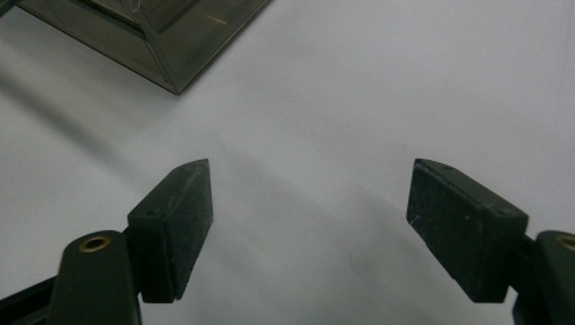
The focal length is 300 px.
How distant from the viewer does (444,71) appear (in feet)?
0.492

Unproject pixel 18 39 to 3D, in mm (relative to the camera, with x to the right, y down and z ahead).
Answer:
(-146, -68, 160)

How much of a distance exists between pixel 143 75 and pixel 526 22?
0.687ft

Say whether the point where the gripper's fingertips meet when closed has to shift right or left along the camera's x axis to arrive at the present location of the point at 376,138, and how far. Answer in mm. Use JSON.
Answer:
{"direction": "right", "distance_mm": 32}

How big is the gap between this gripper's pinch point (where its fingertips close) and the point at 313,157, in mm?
21

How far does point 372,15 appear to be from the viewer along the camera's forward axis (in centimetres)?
16.7

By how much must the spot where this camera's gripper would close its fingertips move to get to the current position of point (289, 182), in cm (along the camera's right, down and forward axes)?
(-0.8, 0.0, 1.3)

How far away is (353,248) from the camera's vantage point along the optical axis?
114 millimetres

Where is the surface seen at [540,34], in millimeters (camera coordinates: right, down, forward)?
(139, -70, 160)

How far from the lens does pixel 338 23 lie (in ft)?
0.538

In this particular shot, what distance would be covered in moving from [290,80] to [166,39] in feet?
0.196

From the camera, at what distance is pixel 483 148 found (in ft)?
0.432

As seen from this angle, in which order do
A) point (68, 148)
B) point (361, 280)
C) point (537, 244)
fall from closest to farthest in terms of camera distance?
point (537, 244), point (361, 280), point (68, 148)

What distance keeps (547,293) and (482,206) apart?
0.019 metres

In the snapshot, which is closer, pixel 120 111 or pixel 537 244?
pixel 537 244

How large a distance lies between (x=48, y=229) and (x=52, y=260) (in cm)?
1.3

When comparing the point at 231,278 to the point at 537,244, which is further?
the point at 231,278

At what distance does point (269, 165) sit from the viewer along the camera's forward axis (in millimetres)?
129

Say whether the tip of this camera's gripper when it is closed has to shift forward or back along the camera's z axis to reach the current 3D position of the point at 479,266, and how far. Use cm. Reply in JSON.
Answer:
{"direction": "back", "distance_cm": 4.5}

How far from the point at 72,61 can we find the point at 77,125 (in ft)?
0.136

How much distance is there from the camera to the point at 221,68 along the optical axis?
0.497ft

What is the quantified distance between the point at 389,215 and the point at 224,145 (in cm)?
7.7

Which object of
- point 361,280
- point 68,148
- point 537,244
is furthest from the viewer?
point 68,148

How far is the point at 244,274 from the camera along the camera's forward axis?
0.364 feet

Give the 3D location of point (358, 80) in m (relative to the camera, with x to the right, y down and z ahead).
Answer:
(0.036, -0.042, 0.148)

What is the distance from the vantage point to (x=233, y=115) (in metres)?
0.140

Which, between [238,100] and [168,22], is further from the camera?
[238,100]
